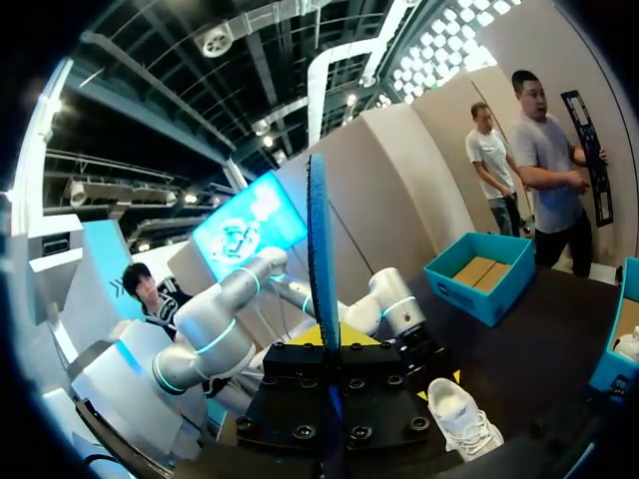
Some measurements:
Pick the farther one: the point at (357, 182) or the point at (171, 221). -> The point at (171, 221).
Let me check the distance from the point at (357, 182) to the point at (171, 221). -> 6.48 meters.
The point at (213, 239) and the point at (357, 135): distance? -> 1.62 meters.
